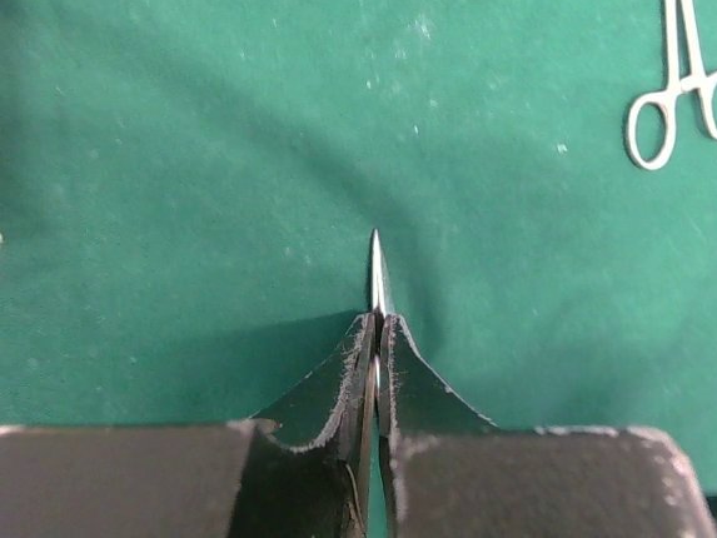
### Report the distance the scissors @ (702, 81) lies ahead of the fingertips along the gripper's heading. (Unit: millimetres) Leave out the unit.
93

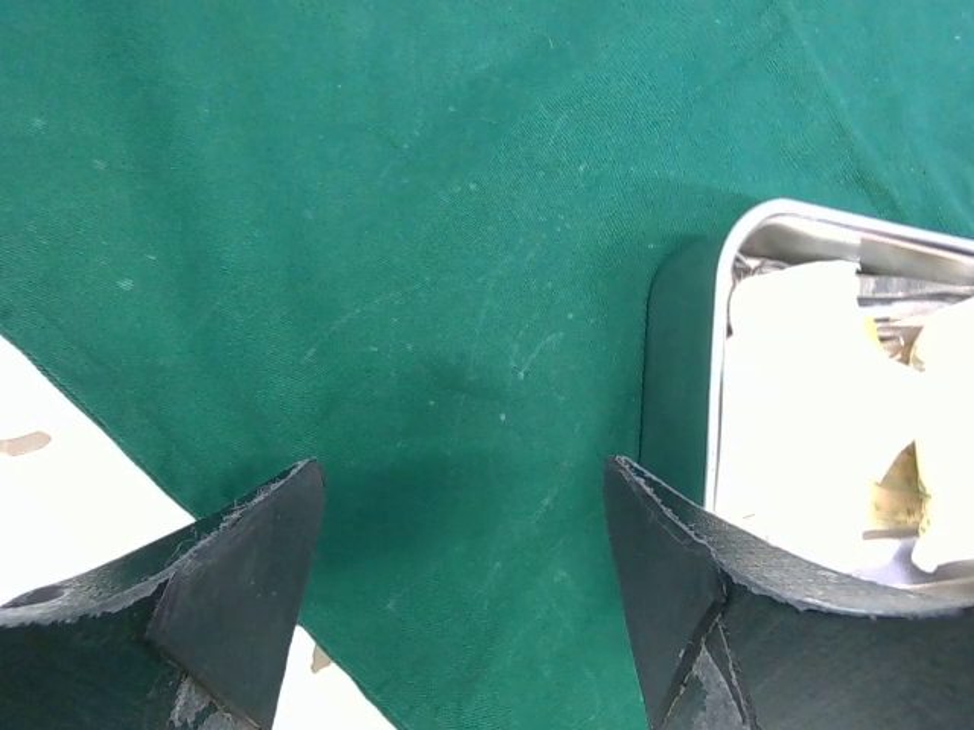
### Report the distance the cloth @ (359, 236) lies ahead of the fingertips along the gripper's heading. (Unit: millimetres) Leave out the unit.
69

